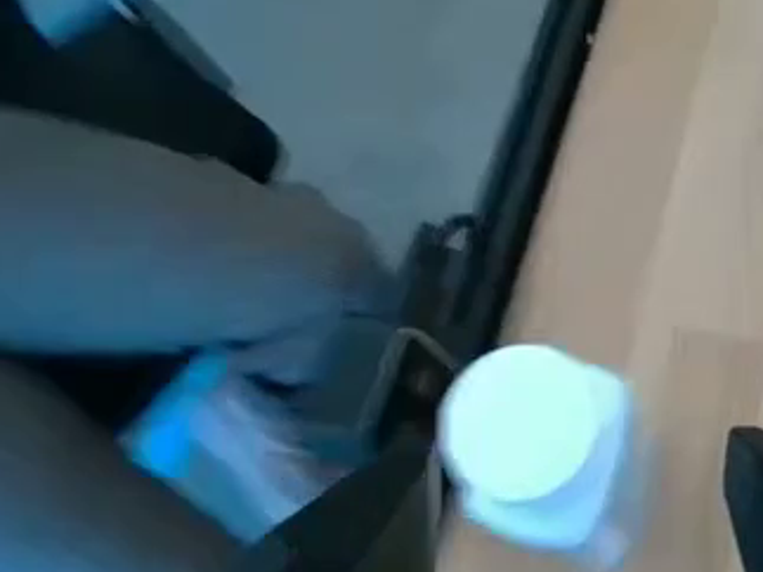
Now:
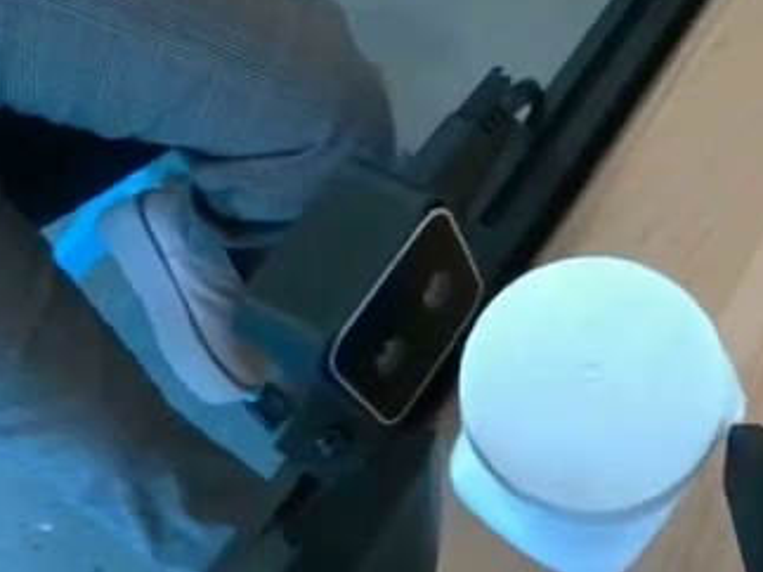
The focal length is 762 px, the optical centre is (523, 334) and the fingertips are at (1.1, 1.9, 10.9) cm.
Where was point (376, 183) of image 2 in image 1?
[364, 326]
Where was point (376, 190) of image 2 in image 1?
[365, 332]
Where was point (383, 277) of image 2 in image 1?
[388, 386]
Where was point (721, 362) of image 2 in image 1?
[610, 383]
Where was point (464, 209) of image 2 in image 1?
[431, 323]
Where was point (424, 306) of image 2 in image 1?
[419, 395]
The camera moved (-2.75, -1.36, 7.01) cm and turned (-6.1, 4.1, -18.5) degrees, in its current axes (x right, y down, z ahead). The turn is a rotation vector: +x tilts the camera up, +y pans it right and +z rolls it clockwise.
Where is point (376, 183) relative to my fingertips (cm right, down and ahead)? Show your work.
Same point in image 1: (364, 326)
Lens distortion: small
Without the rotation = (364, 326) rotated by (6.1, -4.1, 18.5) degrees = (329, 184)
Disparity in x = 329 - 376 = -47 px
Pixels from centre = 329 - 523 = -194 px
Depth = (focal length * move right - pixels from centre * move ahead) / disparity = (762 * (-2.75) - (-194) * 7.01) / (-47) = (-2095.5 - (-1359.94)) / (-47) = -735.56 / (-47) = 15.7 cm
Right of the camera = (x - centre x) * depth / focal length = (376 - 523) * 15.7 / 762 = -3.0 cm
Down from the camera = (y - centre y) * depth / focal length = (183 - 334) * 15.7 / 762 = -3.1 cm
Offset = (right, down, depth) - fingertips = (-3.0, -3.1, 15.7) - (1.1, 1.9, 10.9) = (-4.1, -5.0, 4.8) cm
Between the fingers? no
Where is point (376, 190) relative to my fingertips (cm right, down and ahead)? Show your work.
Same point in image 1: (365, 332)
Lens distortion: small
Without the rotation = (365, 332) rotated by (6.1, -4.1, 18.5) degrees = (329, 191)
Disparity in x = 329 - 376 = -47 px
Pixels from centre = 329 - 523 = -194 px
Depth = (focal length * move right - pixels from centre * move ahead) / disparity = (762 * (-2.75) - (-194) * 7.01) / (-47) = (-2095.5 - (-1359.94)) / (-47) = -735.56 / (-47) = 15.7 cm
Right of the camera = (x - centre x) * depth / focal length = (376 - 523) * 15.7 / 762 = -3.0 cm
Down from the camera = (y - centre y) * depth / focal length = (190 - 334) * 15.7 / 762 = -3.0 cm
Offset = (right, down, depth) - fingertips = (-3.0, -3.0, 15.7) - (1.1, 1.9, 10.9) = (-4.1, -4.9, 4.8) cm
Between the fingers? no
